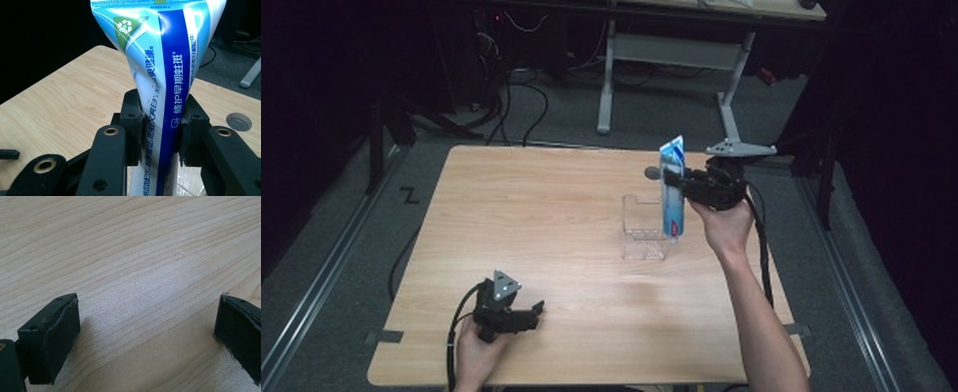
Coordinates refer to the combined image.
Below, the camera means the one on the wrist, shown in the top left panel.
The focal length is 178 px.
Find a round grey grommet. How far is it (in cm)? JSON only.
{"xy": [239, 121], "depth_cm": 37.8}
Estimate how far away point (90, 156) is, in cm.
5.8
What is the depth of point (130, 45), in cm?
7.3
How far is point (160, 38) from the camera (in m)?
0.069
